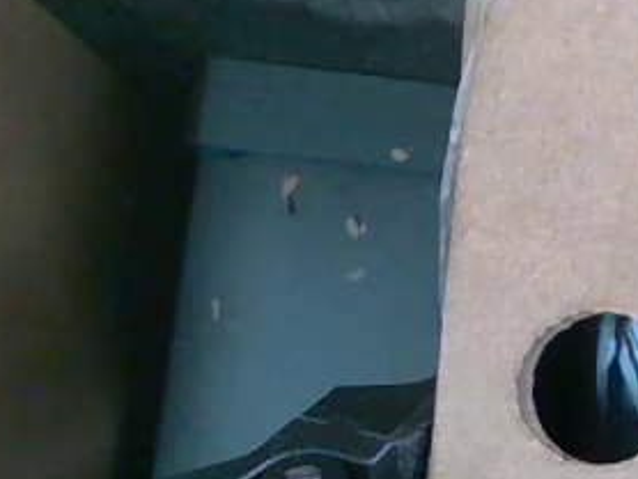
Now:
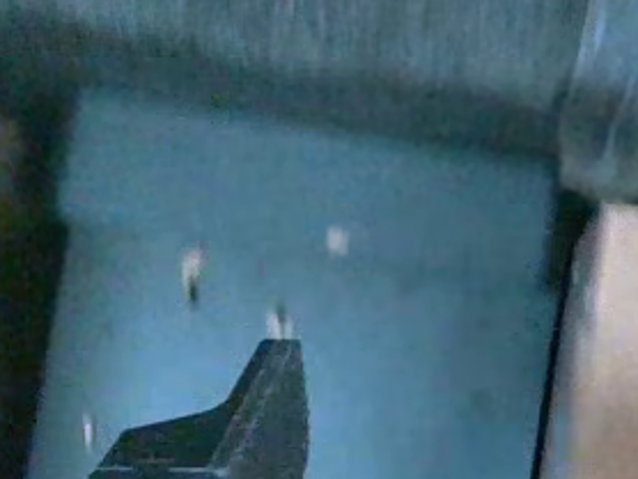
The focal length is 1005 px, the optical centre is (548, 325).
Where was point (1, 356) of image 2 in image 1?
[142, 268]
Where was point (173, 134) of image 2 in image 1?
[277, 84]
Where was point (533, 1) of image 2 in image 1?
out of view
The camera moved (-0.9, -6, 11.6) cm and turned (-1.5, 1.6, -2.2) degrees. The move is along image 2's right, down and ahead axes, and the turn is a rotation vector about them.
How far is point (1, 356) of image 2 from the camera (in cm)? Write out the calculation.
Match in image 1: (142, 268)
Lens distortion: small
With the camera's turn undone = (142, 268) rotated by (1.5, -1.6, 2.2) degrees = (111, 224)
Parallax in y = 224 − 356 = -132 px
Pixels from centre = 224 − 325 = -101 px
Depth = (focal length × move down − pixels from centre × move ahead) / parallax = (1005 × (-6) − (-101) × 11.6) / (-132) = (-6030 − (-1171.6)) / (-132) = -4858.4 / (-132) = 36.8 cm
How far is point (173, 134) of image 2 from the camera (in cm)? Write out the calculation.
Match in image 1: (277, 84)
Lens distortion: small
With the camera's turn undone = (277, 84) rotated by (1.5, -1.6, 2.2) degrees = (255, 43)
Parallax in y = 43 − 134 = -91 px
Pixels from centre = 43 − 325 = -282 px
Depth = (focal length × move down − pixels from centre × move ahead) / parallax = (1005 × (-6) − (-282) × 11.6) / (-91) = (-6030 − (-3271.2)) / (-91) = -2758.8 / (-91) = 30.3 cm
